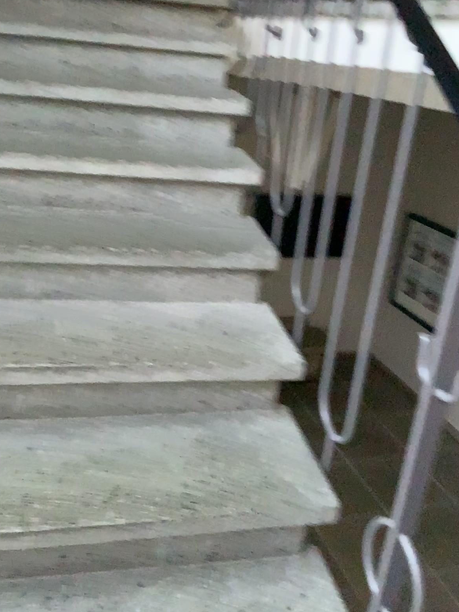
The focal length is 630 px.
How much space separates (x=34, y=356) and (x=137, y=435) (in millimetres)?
290

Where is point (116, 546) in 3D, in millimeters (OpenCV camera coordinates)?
(-224, 479, 1269)

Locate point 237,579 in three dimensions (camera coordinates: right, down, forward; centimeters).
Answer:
(2, 55, 130)

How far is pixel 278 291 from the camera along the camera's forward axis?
1.70 meters

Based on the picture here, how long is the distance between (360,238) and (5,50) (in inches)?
62.1

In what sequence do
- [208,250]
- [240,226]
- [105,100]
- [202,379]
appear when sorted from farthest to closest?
[105,100]
[240,226]
[208,250]
[202,379]

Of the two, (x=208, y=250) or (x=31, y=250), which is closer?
(x=31, y=250)

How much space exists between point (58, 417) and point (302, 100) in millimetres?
3255

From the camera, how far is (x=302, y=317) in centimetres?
152

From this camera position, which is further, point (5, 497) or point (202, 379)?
point (202, 379)

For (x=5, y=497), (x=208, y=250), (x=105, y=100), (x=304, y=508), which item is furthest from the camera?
(x=105, y=100)

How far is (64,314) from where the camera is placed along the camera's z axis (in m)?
1.55

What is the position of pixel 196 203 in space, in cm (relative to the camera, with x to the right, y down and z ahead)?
(-10, -31, 190)

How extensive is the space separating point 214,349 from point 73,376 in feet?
1.09

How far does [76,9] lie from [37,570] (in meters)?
2.07

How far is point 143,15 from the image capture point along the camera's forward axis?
242 centimetres

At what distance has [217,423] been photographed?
1495mm

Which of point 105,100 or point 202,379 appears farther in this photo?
point 105,100

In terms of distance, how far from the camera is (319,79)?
2.63m

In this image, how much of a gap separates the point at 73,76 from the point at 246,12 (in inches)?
26.1

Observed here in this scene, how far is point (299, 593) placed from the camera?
130cm

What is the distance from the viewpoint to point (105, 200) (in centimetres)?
182

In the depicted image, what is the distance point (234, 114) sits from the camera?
2.17 m
